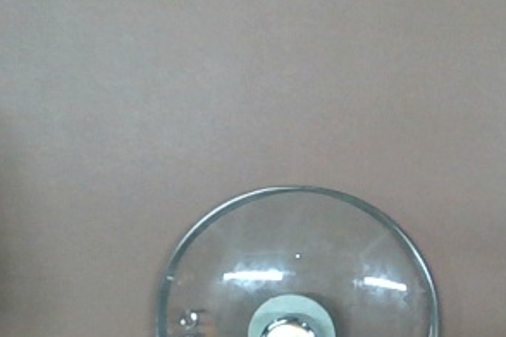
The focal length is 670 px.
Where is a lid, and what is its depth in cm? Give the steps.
Pixel: (300, 313)
Edge pixels: (157, 323), (438, 323)
Size in pixels = 438 - 157 = 281 px
True size: about 24.2 cm
Distance from the camera = focal length * true size / size in pixels = 670 * 24.2 / 281 = 57.7 cm
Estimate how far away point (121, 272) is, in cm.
57.4
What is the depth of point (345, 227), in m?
0.560
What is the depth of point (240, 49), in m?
0.539
